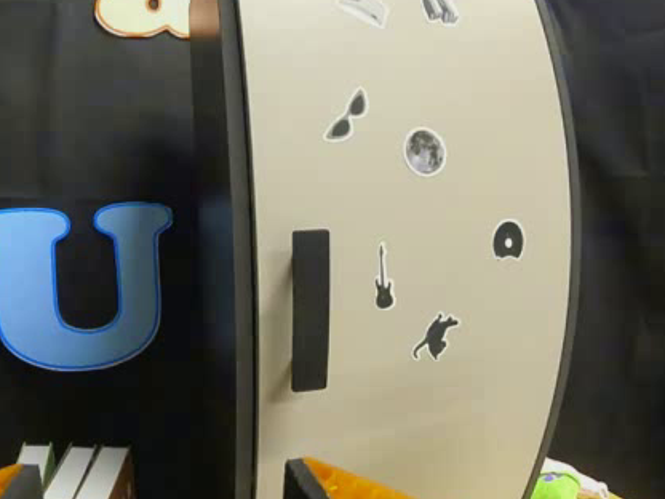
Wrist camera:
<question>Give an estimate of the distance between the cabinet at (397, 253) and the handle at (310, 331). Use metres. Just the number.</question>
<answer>0.109</answer>
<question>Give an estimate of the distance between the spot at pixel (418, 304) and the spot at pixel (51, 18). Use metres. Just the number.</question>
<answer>0.765</answer>
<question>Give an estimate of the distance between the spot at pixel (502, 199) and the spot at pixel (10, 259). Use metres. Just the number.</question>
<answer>0.697</answer>
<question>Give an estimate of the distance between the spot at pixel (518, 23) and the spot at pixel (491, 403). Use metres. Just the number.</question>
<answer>0.453</answer>
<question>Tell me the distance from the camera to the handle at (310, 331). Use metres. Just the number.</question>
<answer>0.404</answer>
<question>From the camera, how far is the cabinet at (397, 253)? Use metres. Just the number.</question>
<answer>0.446</answer>
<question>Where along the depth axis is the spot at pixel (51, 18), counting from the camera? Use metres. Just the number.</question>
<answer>0.685</answer>
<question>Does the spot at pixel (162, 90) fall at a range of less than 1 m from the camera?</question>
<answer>Yes</answer>
